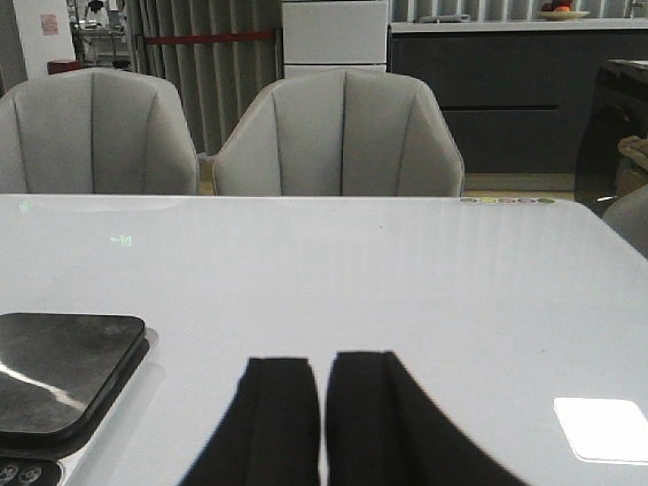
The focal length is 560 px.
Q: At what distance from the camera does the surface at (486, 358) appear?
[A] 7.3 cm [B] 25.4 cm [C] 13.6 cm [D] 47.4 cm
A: [D] 47.4 cm
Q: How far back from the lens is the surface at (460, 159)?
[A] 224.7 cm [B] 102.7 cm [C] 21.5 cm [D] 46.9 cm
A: [B] 102.7 cm
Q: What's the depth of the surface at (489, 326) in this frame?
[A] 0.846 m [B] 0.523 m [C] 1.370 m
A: [B] 0.523 m
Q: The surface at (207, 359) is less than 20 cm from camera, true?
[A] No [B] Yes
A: [A] No
